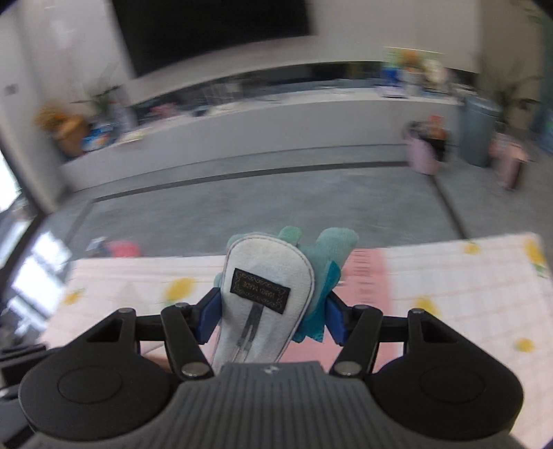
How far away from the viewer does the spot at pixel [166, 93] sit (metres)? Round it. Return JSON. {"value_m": 1.5}
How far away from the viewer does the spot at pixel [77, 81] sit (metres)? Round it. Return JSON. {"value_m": 1.3}
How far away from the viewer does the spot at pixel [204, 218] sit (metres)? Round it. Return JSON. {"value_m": 1.2}
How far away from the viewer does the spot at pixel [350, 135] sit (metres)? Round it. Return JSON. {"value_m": 1.4}
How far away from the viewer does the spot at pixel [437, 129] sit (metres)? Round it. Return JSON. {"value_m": 1.0}
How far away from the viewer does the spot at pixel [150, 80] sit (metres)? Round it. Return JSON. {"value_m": 1.4}
